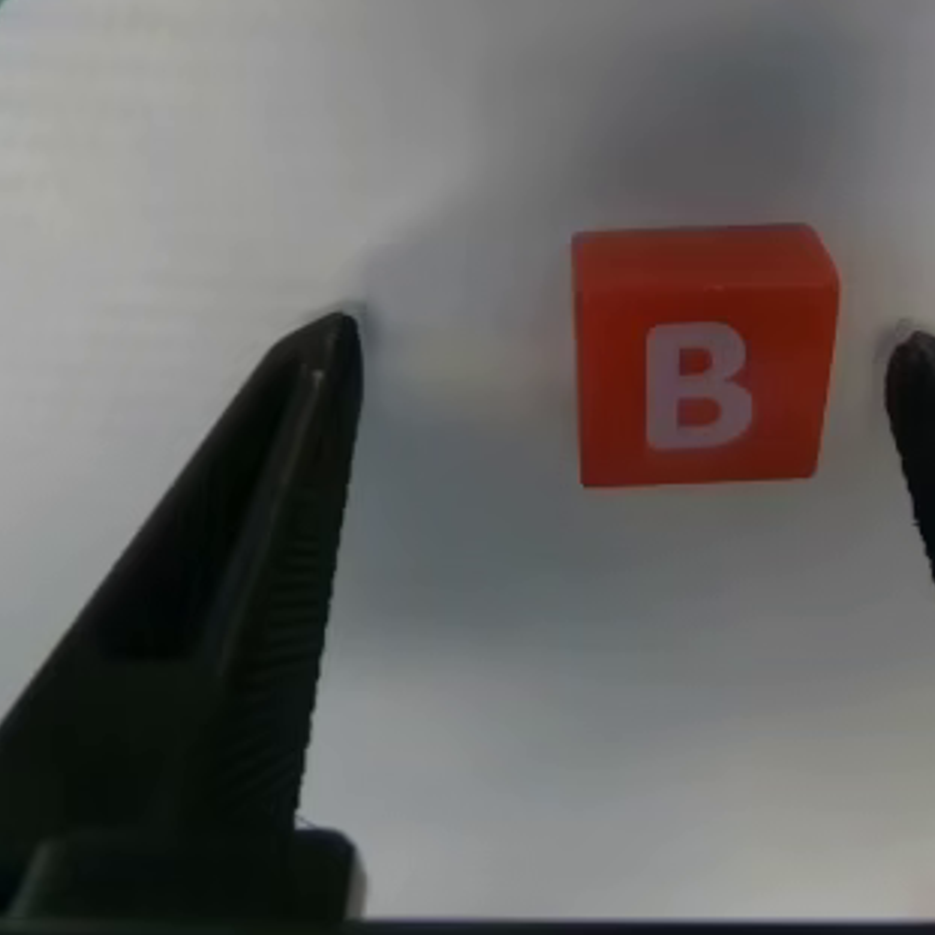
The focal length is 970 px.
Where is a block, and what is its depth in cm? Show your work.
Position in the image: (702, 305)
Opposite edges: (575, 360), (831, 351)
Size in pixels = √((831 - 575)² + (360 - 351)²) = 256 px
Physical size ≈ 2.9 cm
Depth = focal length · physical size / size in pixels = 970 · 2.9 / 256 = 11.0 cm
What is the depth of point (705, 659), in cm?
16.5
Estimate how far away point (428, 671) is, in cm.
16.5
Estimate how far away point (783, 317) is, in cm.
10.9
